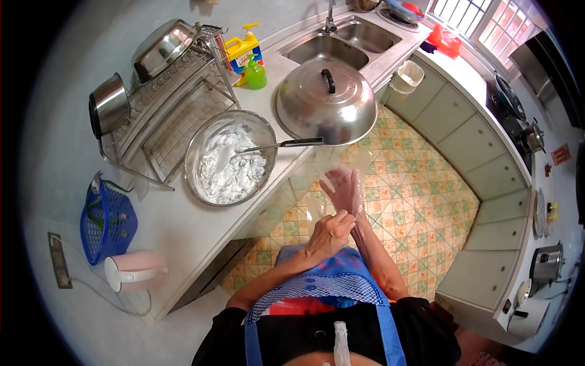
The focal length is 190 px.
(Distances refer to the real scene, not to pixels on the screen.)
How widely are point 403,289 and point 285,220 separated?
3.456ft

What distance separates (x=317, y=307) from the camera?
24.7 centimetres

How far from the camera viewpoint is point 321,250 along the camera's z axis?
1.117 feet

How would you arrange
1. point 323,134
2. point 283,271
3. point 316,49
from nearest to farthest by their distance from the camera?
point 283,271 → point 323,134 → point 316,49

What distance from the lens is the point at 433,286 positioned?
1.190 meters

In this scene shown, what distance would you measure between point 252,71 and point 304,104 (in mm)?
274

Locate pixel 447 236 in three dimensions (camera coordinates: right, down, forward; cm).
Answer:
(129.6, 50.1, 129.7)

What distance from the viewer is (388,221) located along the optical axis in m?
1.349

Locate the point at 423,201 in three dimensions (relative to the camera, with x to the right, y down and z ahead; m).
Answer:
(1.004, 0.174, 1.374)

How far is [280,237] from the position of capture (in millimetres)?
1323

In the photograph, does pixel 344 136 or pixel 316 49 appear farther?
pixel 316 49

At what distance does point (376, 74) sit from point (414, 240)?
1298 millimetres

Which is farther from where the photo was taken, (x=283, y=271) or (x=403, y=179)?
(x=403, y=179)

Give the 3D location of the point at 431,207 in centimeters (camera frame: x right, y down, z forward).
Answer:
(110.9, 23.3, 137.7)

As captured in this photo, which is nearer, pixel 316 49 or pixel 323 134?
pixel 323 134

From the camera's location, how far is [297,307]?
0.243m

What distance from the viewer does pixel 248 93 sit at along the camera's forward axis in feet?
2.292

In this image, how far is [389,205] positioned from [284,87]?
3.942 ft

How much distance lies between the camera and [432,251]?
50.21 inches

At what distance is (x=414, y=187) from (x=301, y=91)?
1.345m

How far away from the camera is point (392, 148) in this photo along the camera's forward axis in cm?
151.1

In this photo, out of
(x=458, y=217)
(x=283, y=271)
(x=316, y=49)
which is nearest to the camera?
(x=283, y=271)

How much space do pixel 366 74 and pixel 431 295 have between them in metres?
1.790
